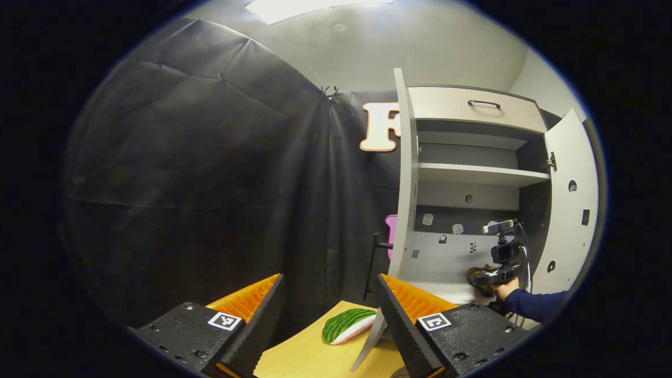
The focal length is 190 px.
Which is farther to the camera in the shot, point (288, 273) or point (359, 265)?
point (359, 265)

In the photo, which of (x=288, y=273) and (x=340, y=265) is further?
(x=340, y=265)

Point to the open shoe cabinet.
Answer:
(475, 177)

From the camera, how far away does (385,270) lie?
2.545 ft

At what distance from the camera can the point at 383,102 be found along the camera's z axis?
0.879m

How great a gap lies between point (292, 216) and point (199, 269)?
415 millimetres

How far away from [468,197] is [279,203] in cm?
70.0

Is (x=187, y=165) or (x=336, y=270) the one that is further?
(x=336, y=270)

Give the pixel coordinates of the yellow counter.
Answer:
(309, 362)

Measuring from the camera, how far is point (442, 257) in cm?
57.6

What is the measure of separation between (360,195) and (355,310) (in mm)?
623

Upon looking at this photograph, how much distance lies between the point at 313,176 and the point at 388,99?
0.639 m

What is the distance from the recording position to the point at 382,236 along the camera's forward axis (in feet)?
2.719

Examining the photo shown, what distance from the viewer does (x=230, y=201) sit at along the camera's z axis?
407 mm

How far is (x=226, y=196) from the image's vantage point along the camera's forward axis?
0.397 metres

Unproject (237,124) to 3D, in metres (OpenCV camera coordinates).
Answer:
(-0.263, -0.200, 0.413)

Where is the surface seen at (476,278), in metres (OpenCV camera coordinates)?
(0.509, 0.355, 0.430)

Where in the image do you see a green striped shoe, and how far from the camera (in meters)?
(348,325), 0.538 meters

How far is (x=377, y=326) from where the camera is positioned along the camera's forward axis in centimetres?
21.5

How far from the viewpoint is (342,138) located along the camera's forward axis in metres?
0.946
